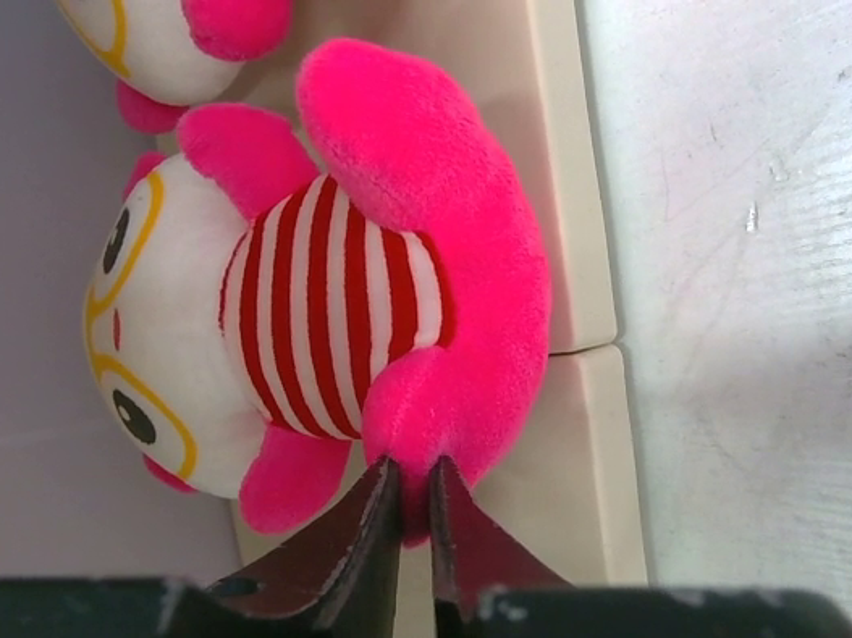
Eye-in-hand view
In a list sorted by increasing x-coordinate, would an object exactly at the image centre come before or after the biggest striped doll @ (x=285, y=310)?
after
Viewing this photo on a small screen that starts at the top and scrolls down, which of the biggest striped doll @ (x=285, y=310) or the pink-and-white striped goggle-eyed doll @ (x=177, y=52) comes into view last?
the biggest striped doll
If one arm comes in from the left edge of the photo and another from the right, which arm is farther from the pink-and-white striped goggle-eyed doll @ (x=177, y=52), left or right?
right
